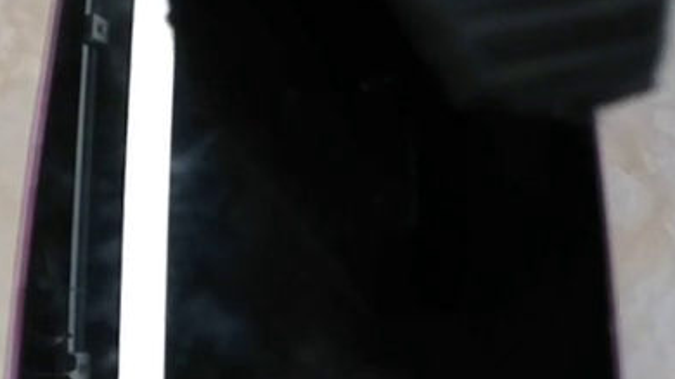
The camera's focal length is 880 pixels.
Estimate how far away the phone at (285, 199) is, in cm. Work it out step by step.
Physical size ≈ 6.9 cm
Opposite edges: (30, 199), (599, 199)
Size in pixels = 599 - 30 = 569 px
Depth = focal length · physical size / size in pixels = 880 · 6.9 / 569 = 10.7 cm
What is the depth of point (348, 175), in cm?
10.4
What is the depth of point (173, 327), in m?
0.10
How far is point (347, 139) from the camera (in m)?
0.11
